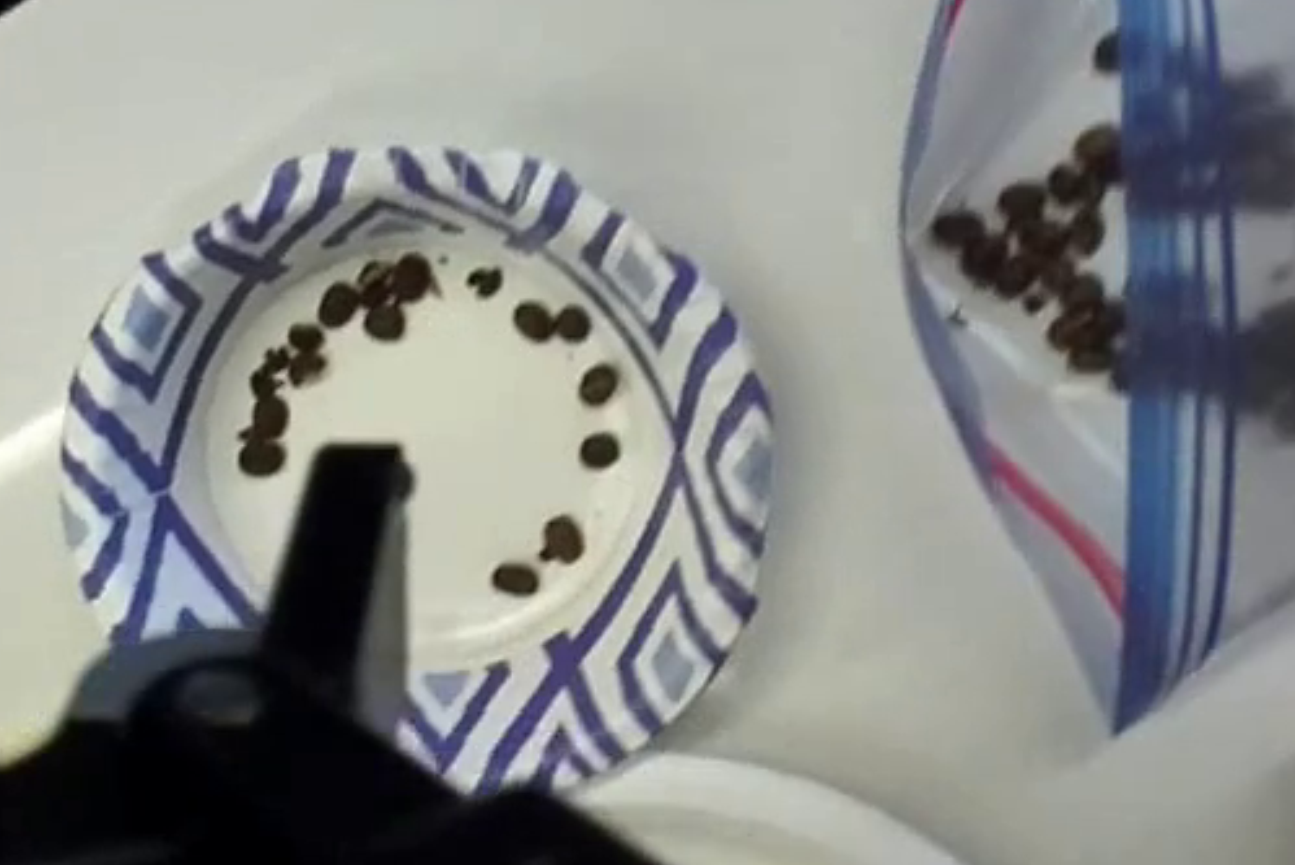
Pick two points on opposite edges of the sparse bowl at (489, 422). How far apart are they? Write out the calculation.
True span: about 14.5 cm
Opposite edges: (107, 304), (755, 577)
Apparent span = sqrt((755 - 107)^2 + (577 - 304)^2) = 703 px
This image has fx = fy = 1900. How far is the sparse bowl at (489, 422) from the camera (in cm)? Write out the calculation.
Depth = focal length * true span / apparent span = 1900 * 14.5 / 703 = 39.2 cm
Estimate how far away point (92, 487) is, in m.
0.396
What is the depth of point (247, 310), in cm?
41.7
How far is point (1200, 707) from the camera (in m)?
0.447
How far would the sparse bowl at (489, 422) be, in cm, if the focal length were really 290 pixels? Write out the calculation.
Depth = focal length * true span / apparent span = 290 * 14.5 / 703 = 6.0 cm
